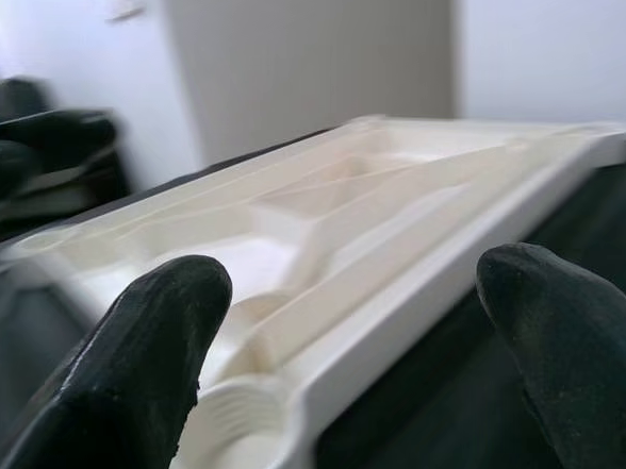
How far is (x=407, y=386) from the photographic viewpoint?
20.7 centimetres

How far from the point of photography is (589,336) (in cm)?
6.6

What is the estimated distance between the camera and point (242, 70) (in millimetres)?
847

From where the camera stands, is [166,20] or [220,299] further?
[166,20]

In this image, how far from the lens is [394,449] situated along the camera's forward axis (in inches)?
7.09

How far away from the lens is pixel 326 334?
20.7cm

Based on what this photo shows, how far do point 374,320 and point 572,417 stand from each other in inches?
5.59

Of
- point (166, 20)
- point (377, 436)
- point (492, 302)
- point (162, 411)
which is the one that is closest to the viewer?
point (162, 411)

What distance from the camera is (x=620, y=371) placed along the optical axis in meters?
0.061

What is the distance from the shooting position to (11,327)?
31.7 centimetres

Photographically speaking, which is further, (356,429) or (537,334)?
(356,429)

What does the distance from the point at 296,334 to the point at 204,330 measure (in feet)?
0.377

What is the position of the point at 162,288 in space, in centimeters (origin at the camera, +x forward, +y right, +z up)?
(7.7, -2.7, -1.0)

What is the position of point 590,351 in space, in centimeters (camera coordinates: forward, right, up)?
(6.6, 4.3, -1.8)

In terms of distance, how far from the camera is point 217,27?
81.3cm

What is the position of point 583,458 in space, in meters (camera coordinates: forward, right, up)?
(0.070, 0.044, -0.036)

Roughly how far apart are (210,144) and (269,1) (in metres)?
0.298

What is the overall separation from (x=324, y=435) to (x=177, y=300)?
0.137 metres

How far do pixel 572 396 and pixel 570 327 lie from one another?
1.2cm

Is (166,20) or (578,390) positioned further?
(166,20)

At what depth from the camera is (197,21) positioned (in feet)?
2.637

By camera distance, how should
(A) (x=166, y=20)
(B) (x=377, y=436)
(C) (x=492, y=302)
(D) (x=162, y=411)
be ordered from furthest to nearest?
(A) (x=166, y=20)
(B) (x=377, y=436)
(C) (x=492, y=302)
(D) (x=162, y=411)
